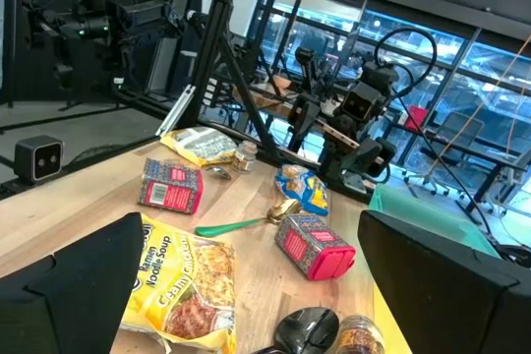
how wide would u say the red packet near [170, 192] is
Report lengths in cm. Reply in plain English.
The red packet near [170, 192] is approximately 7.7cm in width.
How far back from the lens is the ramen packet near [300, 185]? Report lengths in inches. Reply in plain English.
The depth of the ramen packet near [300, 185] is 23.3in.
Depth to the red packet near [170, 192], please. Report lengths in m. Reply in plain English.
In this image, the depth of the red packet near [170, 192] is roughly 0.420m.
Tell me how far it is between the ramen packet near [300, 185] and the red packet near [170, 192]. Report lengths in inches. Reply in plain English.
The ramen packet near [300, 185] and the red packet near [170, 192] are 10.6in apart.
